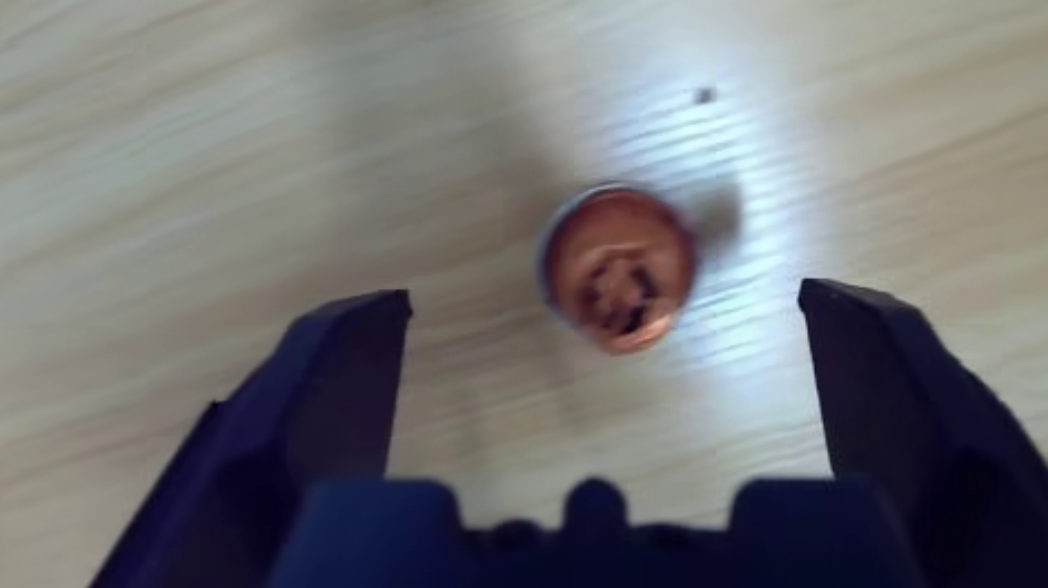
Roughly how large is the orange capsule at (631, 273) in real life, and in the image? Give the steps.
Real size ~ 3.4 cm
Endpoints: (557, 214), (679, 311)
Size in the image = sqrt((679 - 557)**2 + (311 - 214)**2) = 156 px
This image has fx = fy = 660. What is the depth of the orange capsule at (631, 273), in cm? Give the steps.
Distance from the camera = focal length * real size / size in the image = 660 * 3.4 / 156 = 14.4 cm
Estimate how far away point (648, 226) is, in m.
0.137
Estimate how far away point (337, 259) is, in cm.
15.3
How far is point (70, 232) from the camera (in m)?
0.148
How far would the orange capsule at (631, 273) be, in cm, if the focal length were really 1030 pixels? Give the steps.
Distance from the camera = focal length * real size / size in the image = 1030 * 3.4 / 156 = 22.4 cm
